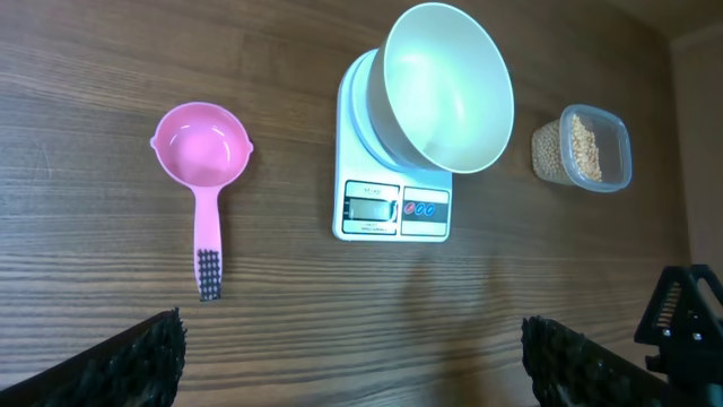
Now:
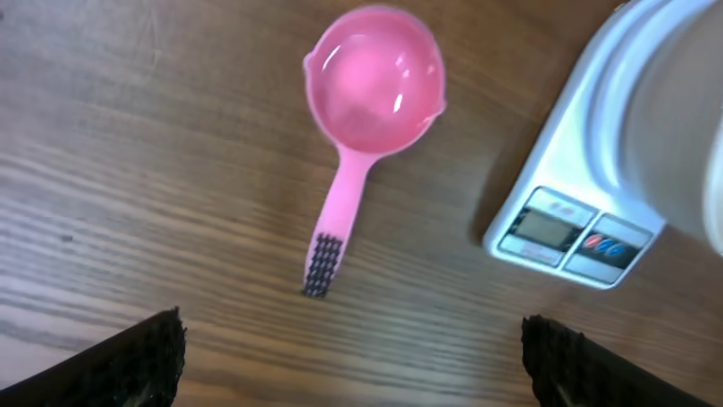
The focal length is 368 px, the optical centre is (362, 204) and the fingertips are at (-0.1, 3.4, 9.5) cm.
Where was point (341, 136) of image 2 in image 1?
[193, 182]
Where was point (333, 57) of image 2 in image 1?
[174, 141]
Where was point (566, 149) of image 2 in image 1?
[354, 152]
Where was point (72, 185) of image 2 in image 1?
out of view
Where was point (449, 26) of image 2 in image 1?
[247, 106]
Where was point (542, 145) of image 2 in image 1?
[338, 155]
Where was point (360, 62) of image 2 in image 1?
[194, 141]
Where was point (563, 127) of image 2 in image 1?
[344, 140]
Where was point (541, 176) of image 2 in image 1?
[346, 174]
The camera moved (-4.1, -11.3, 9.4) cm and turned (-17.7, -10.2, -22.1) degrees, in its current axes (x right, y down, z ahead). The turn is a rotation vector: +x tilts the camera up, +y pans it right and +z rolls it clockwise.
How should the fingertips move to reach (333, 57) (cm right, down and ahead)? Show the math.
In image 1: (174, 141)
Lens distortion: small
Corrected for the turn = (174, 141) rotated by (17.7, 10.2, 22.1) degrees = (292, -37)
Parallax in y = -37 - 57 = -94 px
Pixels from centre = -37 - 204 = -241 px
Depth = (focal length * move down - pixels from centre * move ahead) / parallax = (368 * (-11.3) - (-241) * 9.4) / (-94) = (-4158.4 - (-2265.4)) / (-94) = -1893 / (-94) = 20.1 cm
Right of the camera = (x - centre x) * depth / focal length = (333 - 362) * 20.1 / 368 = -1.6 cm
Down from the camera = (y - centre y) * depth / focal length = (57 - 204) * 20.1 / 368 = -8.0 cm
From the fingertips = (right, down, depth) - fingertips = (-1.6, -8.0, 20.1) - (-0.1, 3.4, 9.5) = (-1.5, -11.4, 10.6) cm
Between the fingers? no
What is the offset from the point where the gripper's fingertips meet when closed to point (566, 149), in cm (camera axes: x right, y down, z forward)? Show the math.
In image 1: (354, 152)
Lens distortion: small
Corrected for the turn = (354, 152) rotated by (17.7, 10.2, 22.1) degrees = (468, 42)
Parallax in y = 42 - 149 = -107 px
Pixels from centre = 42 - 204 = -162 px
Depth = (focal length * move down - pixels from centre * move ahead) / parallax = (368 * (-11.3) - (-162) * 9.4) / (-107) = (-4158.4 - (-1522.8)) / (-107) = -2635.6 / (-107) = 24.6 cm
Right of the camera: about 13.8 cm
Down from the camera: about -3.7 cm
From the fingertips = (right, down, depth) - fingertips = (13.8, -3.7, 24.6) - (-0.1, 3.4, 9.5) = (13.9, -7.1, 15.1) cm
Between the fingers? no
